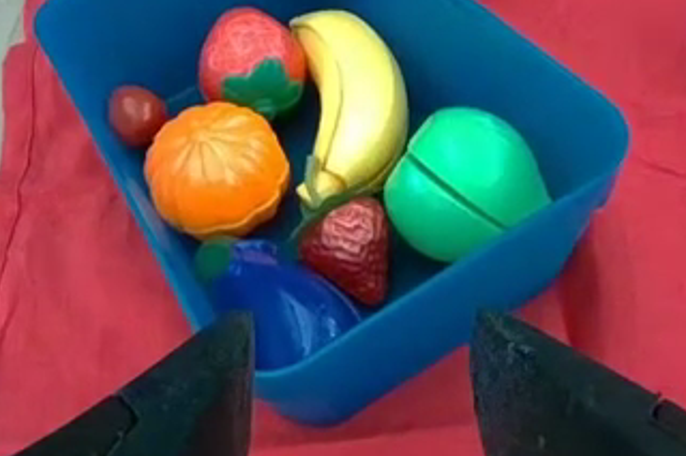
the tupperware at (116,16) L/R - Left
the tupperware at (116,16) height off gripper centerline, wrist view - Up 4.0 cm
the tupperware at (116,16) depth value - 27.6 cm
